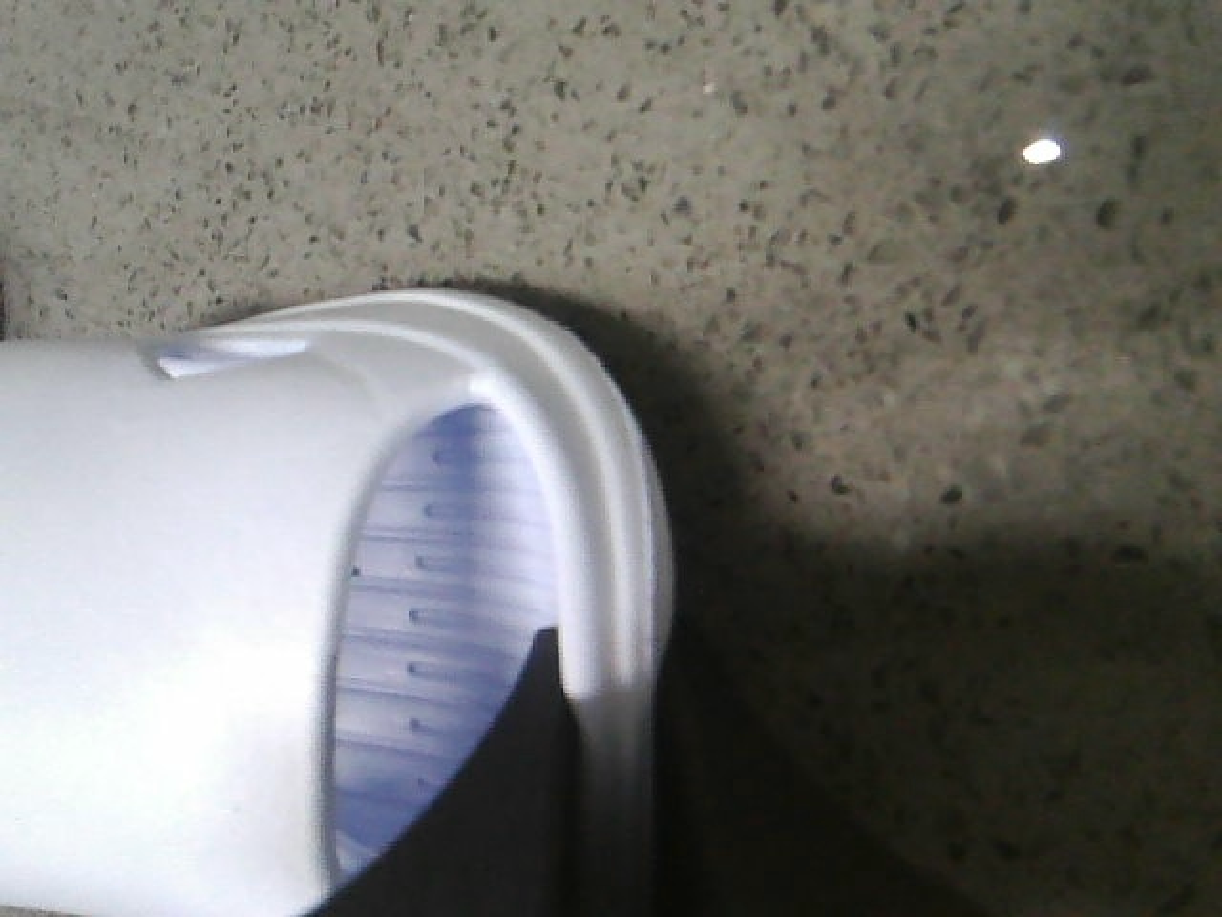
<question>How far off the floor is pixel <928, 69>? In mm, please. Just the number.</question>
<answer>0</answer>
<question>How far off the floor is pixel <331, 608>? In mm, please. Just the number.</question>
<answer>41</answer>
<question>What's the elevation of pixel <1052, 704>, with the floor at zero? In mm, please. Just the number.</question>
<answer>0</answer>
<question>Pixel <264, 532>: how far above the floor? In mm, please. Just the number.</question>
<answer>43</answer>
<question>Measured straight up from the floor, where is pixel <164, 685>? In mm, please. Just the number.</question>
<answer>50</answer>
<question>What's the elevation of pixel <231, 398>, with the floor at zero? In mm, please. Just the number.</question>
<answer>38</answer>
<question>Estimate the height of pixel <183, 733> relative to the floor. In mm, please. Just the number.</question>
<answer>49</answer>
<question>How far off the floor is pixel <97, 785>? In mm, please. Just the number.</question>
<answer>53</answer>
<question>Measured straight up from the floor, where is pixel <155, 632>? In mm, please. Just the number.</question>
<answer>50</answer>
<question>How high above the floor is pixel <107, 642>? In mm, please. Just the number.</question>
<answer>52</answer>
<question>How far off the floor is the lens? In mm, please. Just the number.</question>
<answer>117</answer>
